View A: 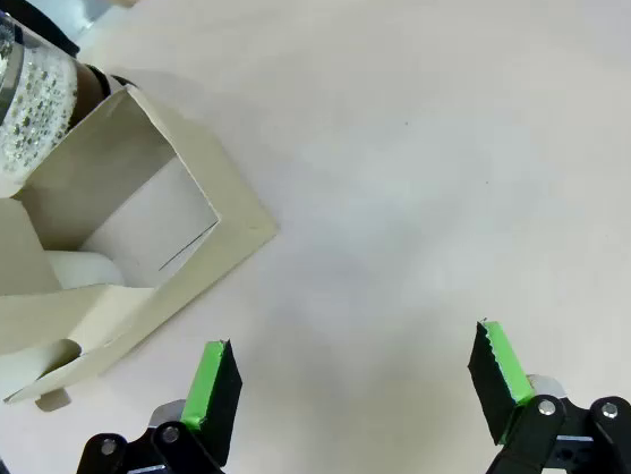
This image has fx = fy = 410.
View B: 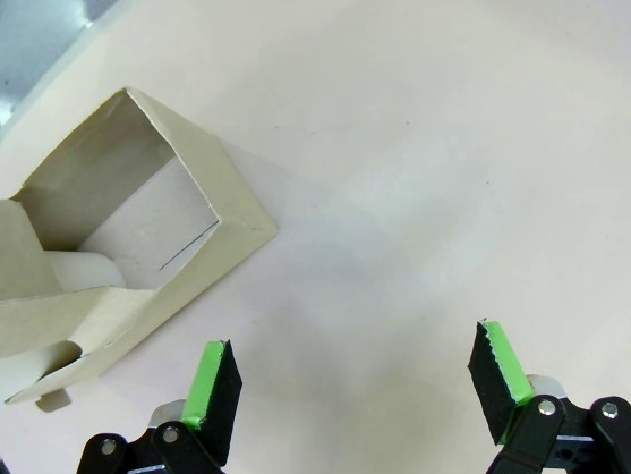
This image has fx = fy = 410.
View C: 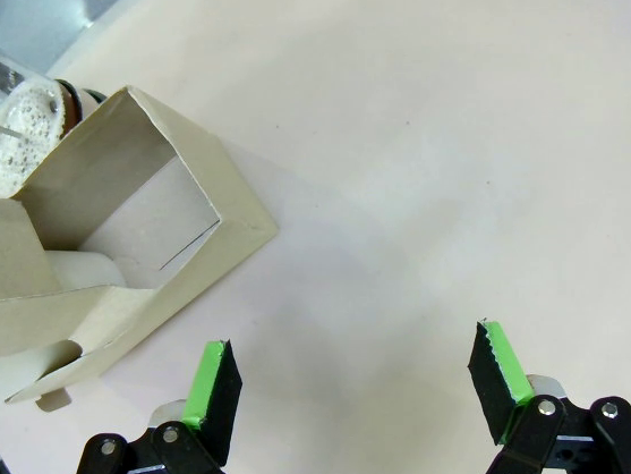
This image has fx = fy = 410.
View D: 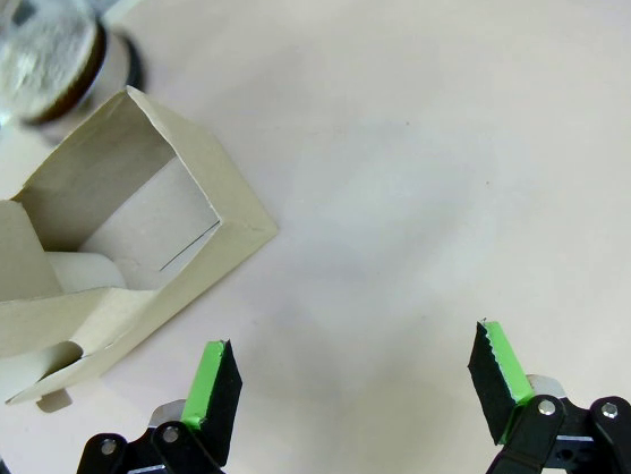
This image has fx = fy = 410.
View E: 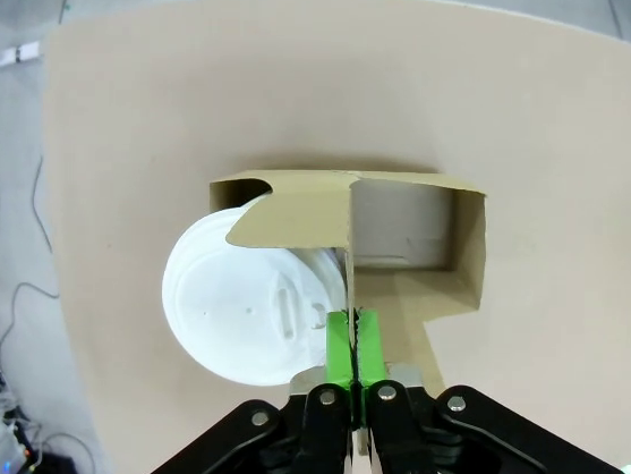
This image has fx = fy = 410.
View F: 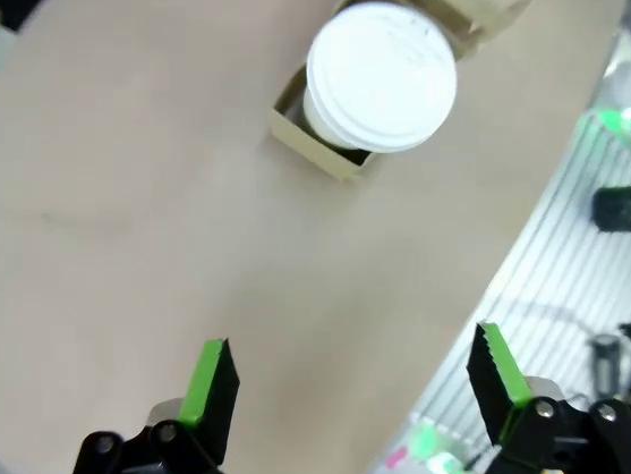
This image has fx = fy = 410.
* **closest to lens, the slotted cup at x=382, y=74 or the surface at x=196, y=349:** The slotted cup at x=382, y=74
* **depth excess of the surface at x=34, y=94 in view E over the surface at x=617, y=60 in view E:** 34.3 inches
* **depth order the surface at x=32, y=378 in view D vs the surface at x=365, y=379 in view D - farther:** The surface at x=365, y=379 in view D
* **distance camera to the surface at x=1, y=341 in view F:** 14.2 inches
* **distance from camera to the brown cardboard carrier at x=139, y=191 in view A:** 10.7 inches
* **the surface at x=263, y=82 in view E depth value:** 13.5 inches
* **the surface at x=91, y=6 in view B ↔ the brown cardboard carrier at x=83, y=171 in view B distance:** 70.2 inches
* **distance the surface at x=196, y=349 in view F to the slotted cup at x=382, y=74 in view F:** 12.2 inches
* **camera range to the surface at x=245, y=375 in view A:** 9.8 inches
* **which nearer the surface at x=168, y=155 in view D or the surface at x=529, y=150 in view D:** The surface at x=529, y=150 in view D
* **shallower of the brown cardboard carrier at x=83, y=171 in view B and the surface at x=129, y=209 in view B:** The brown cardboard carrier at x=83, y=171 in view B
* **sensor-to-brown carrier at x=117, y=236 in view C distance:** 10.7 inches
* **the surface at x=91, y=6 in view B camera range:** 56.0 inches
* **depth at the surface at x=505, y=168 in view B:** 8.9 inches
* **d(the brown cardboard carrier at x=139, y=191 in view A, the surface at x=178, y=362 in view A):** 4.8 inches
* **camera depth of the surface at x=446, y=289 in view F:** 16.3 inches
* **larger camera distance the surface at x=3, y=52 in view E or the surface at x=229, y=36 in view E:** The surface at x=3, y=52 in view E
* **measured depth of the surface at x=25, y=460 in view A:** 11.2 inches
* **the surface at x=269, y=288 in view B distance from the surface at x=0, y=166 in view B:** 11.7 inches
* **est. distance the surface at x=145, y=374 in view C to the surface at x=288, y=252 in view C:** 5.4 inches
